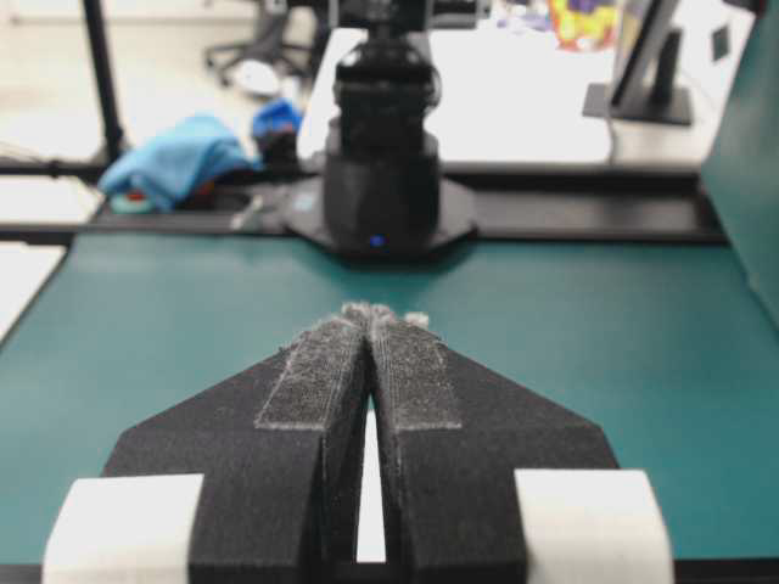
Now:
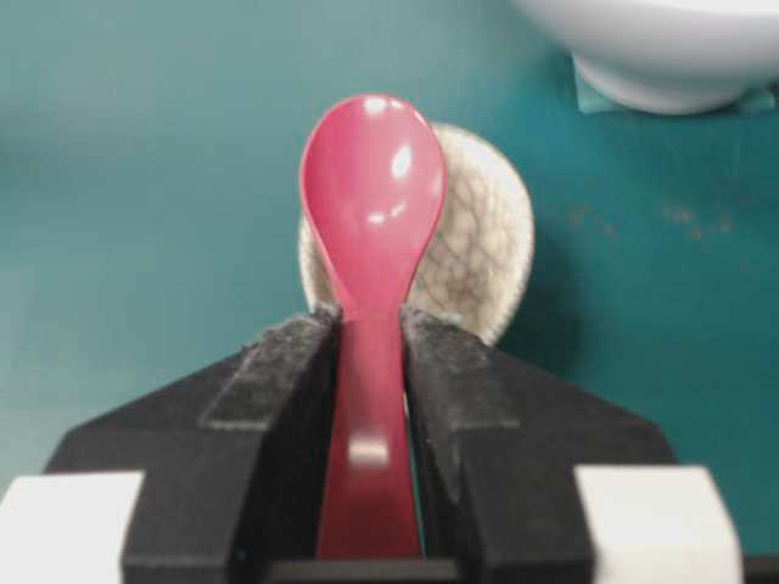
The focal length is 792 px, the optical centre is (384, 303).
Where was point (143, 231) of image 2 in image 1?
out of view
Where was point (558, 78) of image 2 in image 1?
out of view
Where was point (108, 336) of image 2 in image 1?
out of view
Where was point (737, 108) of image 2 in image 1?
out of view
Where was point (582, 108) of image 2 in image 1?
out of view
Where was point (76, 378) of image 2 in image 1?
out of view
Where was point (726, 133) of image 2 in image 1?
out of view
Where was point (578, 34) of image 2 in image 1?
out of view
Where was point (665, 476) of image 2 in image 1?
on the gripper
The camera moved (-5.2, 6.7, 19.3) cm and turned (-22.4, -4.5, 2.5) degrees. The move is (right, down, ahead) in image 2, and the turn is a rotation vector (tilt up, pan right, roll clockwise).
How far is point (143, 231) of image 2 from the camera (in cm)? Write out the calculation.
In image 1: out of view, so can't triangulate
Depth ≈ 25.5 cm
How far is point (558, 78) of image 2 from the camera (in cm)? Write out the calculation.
In image 1: out of view, so can't triangulate
Depth ≈ 28.8 cm
